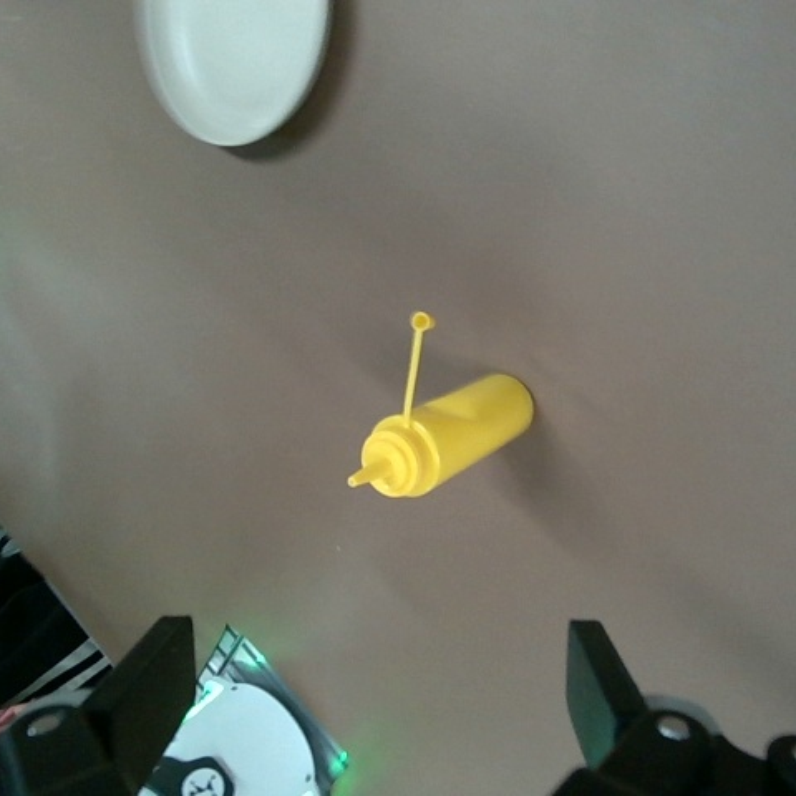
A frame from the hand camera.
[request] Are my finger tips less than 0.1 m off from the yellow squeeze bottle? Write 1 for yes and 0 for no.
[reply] 0
